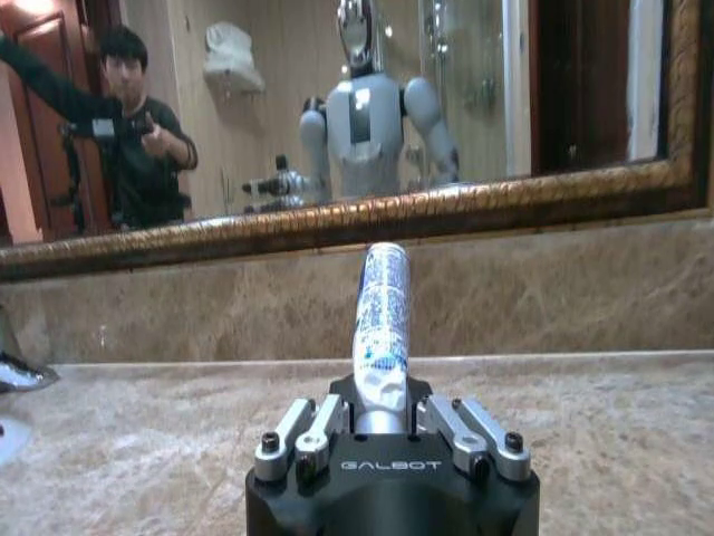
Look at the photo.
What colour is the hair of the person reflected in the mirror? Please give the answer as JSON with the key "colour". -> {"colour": "black"}
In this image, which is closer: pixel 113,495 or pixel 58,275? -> pixel 113,495
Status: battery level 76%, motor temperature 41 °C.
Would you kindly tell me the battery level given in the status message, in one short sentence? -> The battery level is 76%.
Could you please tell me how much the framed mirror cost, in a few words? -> Sorry, I can't tell its price.
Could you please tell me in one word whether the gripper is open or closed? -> Closed
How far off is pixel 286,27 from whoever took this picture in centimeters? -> 296
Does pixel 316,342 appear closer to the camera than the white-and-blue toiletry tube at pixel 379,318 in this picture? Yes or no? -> no
